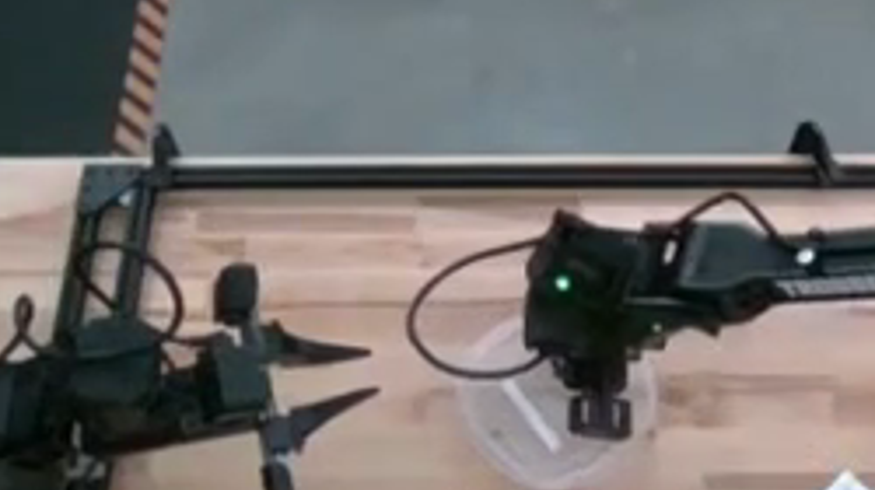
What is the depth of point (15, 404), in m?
0.788
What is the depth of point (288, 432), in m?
0.826
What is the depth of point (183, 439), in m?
0.818
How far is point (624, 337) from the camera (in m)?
0.924
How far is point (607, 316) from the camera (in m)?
0.926
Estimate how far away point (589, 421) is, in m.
0.944
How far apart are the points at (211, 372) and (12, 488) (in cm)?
24.4
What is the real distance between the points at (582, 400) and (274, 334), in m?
0.267
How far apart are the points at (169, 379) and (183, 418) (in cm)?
3.2
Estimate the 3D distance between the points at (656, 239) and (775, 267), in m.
0.108
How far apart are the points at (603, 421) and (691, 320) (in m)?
0.159
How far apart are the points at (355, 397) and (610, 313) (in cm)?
22.2
